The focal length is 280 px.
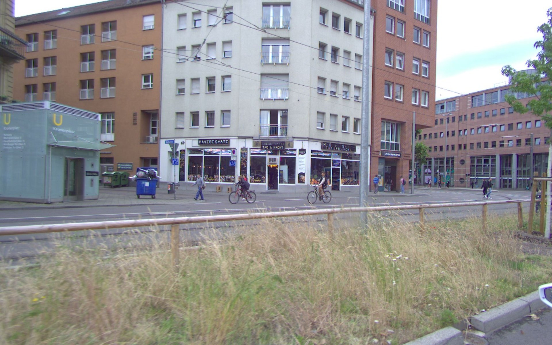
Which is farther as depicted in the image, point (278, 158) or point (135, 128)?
point (135, 128)

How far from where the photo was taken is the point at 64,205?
40.9 feet

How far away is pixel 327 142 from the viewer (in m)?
25.3

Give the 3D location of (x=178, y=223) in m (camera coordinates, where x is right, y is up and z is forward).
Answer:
(-2.82, -1.32, 7.99)

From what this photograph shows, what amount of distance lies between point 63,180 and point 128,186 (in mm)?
11417

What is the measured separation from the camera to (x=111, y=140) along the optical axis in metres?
28.5

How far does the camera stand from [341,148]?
26.3 meters

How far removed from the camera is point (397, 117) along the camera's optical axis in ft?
98.1

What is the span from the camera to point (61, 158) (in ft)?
44.4

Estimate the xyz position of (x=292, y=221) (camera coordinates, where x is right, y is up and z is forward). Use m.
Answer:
(0.29, -0.89, 5.64)

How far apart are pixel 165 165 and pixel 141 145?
347 centimetres

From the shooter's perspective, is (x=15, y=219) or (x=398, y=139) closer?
(x=15, y=219)

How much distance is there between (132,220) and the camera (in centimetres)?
836

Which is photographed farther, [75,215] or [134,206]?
[134,206]

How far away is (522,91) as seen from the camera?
6.85m

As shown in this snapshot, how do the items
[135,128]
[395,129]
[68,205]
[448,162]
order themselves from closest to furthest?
[68,205]
[135,128]
[395,129]
[448,162]

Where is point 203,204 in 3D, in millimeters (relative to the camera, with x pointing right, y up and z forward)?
(-3506, -1353, 13401)

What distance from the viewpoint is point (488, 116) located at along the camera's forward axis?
196 feet

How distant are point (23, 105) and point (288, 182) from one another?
17.3 m

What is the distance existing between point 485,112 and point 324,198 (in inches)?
2434

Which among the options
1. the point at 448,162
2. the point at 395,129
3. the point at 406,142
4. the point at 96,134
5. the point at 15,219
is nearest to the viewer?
the point at 15,219

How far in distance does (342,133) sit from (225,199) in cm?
1414

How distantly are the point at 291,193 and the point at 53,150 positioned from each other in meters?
14.9
